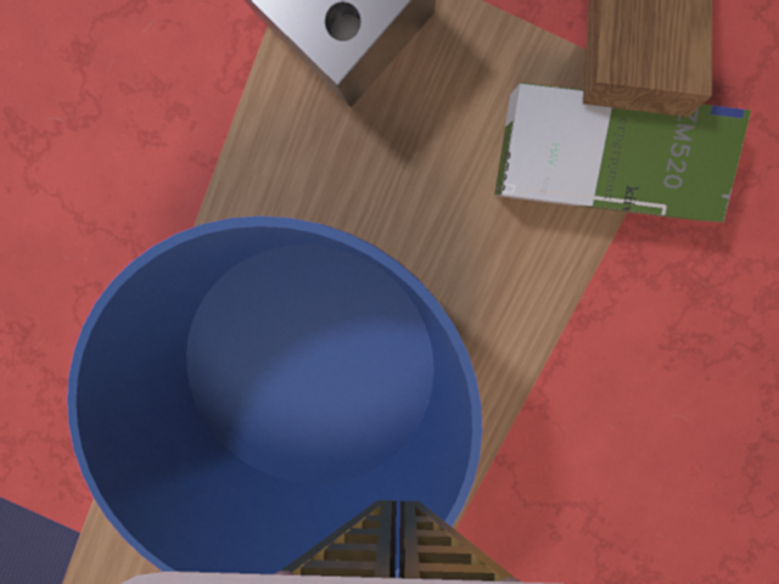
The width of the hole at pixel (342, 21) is 0.7 in.
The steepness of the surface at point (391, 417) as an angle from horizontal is 0 deg.
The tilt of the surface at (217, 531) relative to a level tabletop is 81 deg.
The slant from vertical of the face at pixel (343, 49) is 90 deg.
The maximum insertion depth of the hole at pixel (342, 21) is 0.6 in.
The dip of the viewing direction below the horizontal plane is 79 deg.
